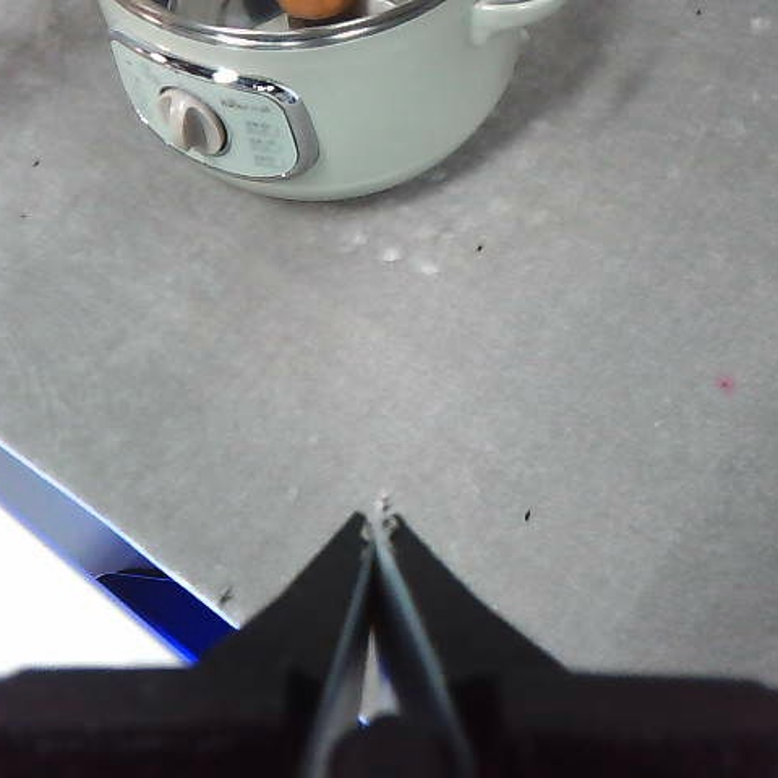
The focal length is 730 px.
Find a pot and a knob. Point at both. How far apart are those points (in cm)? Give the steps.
Pot: pixel (324, 112), depth ~ 36.6 cm
Knob: pixel (195, 125), depth ~ 37.5 cm
Offset across the image ~ 6.7 cm
Depth offset = 37.5 - 36.6 = 0.9 cm
Total distance = sqrt(offset across the image**2 + depth offset**2) = sqrt(6.7**2 + 0.9**2) = 6.8 cm
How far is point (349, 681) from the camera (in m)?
0.10
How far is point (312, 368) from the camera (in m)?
0.42
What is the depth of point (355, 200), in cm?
46.2
